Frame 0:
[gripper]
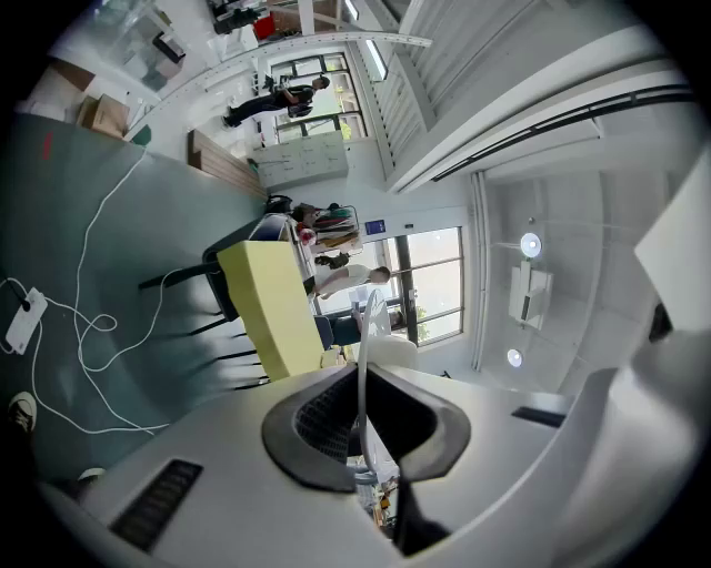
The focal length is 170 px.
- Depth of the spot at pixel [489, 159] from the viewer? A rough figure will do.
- 245 cm.
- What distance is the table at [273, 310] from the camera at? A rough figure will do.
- 68 cm.
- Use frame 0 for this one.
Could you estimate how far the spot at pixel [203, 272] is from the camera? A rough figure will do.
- 58 cm.
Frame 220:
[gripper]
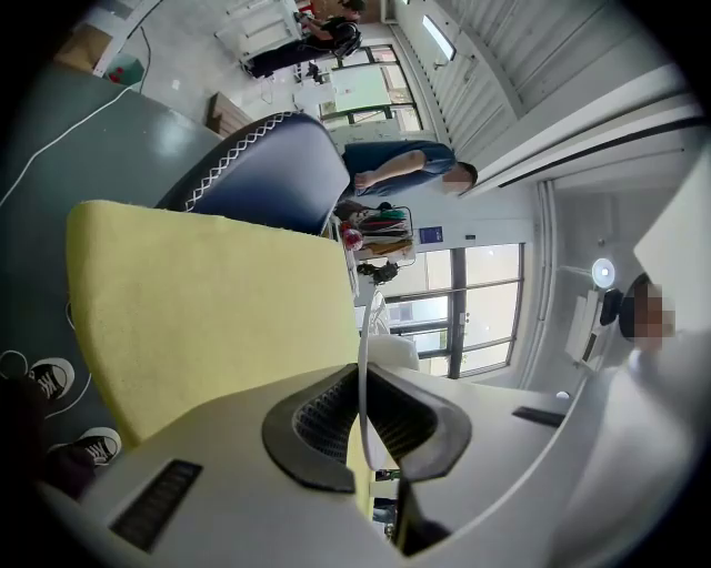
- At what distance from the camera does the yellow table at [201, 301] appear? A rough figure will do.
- 9 cm.
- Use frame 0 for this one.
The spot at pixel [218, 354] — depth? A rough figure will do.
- 101 cm.
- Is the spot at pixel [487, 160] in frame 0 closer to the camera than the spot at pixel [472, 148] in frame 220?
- No.
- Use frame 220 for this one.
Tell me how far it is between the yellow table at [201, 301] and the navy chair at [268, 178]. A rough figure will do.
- 15 cm.
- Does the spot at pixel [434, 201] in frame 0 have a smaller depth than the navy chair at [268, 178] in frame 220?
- No.
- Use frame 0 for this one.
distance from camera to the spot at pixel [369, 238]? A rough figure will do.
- 371 cm.
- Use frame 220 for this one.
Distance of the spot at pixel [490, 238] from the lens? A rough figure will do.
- 283 cm.
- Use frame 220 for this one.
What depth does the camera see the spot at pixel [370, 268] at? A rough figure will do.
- 285 cm.
